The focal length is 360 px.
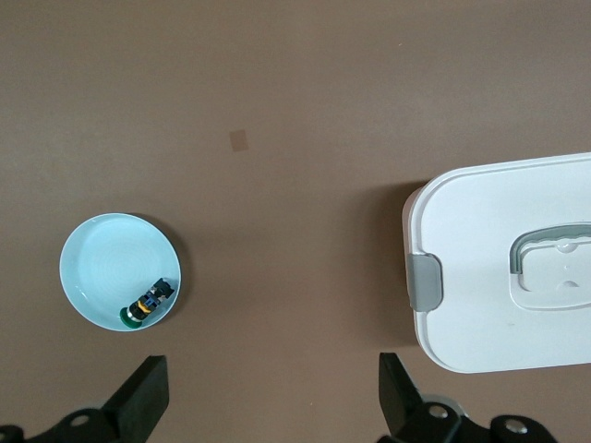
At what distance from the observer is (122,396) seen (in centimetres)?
11.6

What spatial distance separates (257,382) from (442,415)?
531 mm

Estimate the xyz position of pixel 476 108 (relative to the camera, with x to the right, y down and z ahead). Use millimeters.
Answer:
(256, -168, 511)

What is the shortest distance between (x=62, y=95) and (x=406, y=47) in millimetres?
504

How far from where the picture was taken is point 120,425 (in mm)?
111

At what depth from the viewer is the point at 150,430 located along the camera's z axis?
0.133m

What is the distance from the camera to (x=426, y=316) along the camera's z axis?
0.398m

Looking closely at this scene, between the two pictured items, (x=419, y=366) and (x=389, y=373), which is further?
(x=419, y=366)

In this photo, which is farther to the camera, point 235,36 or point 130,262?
point 130,262

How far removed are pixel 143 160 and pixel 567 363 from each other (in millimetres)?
607

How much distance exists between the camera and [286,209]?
0.538m

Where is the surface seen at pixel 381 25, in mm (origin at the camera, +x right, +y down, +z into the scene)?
(117, -281, 498)

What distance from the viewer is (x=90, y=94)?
0.520m

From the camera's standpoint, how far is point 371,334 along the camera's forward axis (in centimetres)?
56.3

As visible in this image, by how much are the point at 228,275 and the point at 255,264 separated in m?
0.046

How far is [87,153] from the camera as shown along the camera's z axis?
0.533 m

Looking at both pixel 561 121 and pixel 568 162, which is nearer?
pixel 568 162
